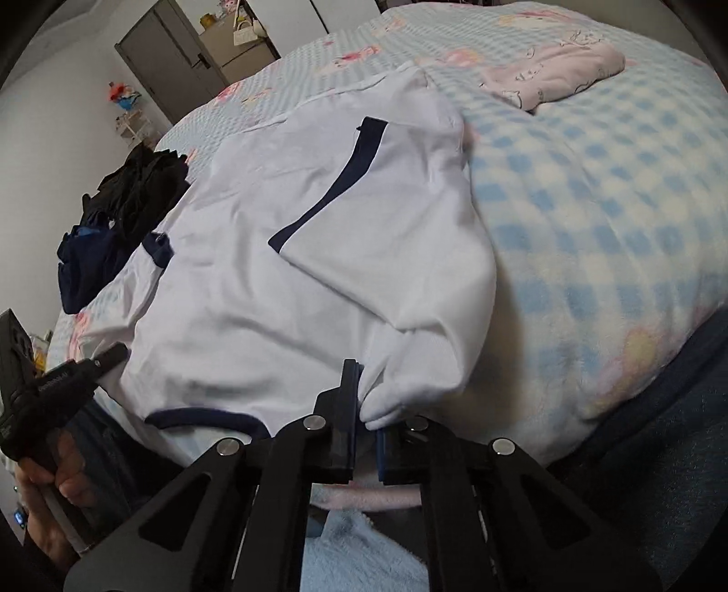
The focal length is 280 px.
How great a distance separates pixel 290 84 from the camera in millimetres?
599

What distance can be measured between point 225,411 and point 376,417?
10.2cm

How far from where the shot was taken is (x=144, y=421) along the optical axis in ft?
0.488

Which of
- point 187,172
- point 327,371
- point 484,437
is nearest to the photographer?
point 484,437

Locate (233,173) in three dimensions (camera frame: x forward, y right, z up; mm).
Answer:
(325, -176, 167)

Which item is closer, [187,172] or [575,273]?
[575,273]

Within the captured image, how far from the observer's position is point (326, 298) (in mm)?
135

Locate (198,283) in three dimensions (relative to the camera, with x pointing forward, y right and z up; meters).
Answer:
(0.183, -0.123, 0.010)

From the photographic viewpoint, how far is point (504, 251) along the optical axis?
0.113m

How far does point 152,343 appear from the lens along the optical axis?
0.175 metres

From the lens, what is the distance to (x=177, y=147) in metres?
0.763

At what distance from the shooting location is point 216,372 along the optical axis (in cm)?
14.3

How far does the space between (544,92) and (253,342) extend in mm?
333

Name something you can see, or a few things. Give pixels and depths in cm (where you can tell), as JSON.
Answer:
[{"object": "pink garment", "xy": [559, 73]}, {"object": "white shirt", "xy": [282, 283], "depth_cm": 15.0}, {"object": "dark clothes", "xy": [123, 210]}, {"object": "navy sleeve band", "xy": [337, 182]}]

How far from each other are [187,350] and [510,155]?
0.786 feet

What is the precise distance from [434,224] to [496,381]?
71mm

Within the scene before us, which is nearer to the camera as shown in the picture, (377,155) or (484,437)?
(484,437)

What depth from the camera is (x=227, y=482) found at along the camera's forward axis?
52mm
